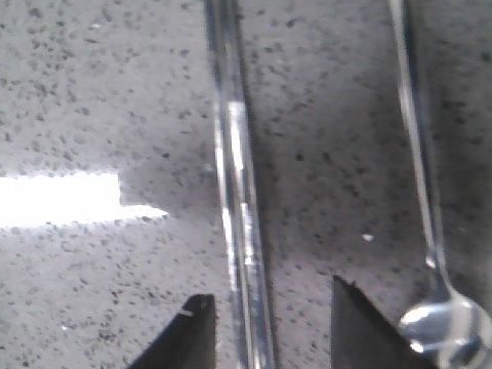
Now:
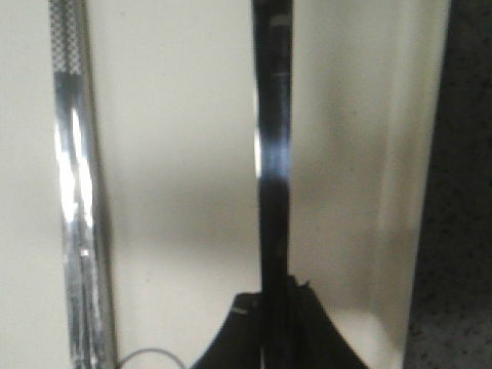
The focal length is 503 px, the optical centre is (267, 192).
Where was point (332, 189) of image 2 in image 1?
out of view
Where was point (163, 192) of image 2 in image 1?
out of view
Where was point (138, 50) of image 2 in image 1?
out of view
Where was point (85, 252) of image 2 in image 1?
out of view
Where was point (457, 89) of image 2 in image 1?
out of view
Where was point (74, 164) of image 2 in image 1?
out of view
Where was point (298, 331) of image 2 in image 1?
on the gripper
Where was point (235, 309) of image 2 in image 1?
on the gripper
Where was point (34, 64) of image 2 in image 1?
out of view
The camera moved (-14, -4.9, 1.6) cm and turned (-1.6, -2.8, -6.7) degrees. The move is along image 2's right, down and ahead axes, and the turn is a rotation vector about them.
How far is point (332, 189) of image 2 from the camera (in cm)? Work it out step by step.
Same point in image 1: out of view, so can't triangulate
Depth ≈ 14.2 cm
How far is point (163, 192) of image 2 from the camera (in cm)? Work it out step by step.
Same point in image 1: out of view, so can't triangulate
Depth ≈ 14.5 cm
